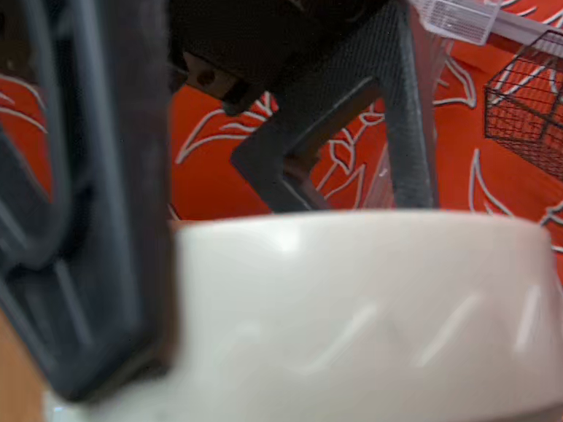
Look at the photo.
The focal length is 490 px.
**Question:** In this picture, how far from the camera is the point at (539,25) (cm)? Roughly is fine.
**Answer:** 67 centimetres, roughly.

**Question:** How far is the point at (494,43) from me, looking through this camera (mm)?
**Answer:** Looks like 751 millimetres.

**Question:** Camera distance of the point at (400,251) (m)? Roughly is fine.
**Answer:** I'd estimate 0.05 metres.

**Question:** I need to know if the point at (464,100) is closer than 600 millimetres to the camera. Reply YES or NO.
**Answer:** NO

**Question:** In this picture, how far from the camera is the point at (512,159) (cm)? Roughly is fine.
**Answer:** Roughly 72 centimetres.

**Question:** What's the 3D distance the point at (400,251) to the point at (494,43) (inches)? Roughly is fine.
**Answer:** roughly 32 inches

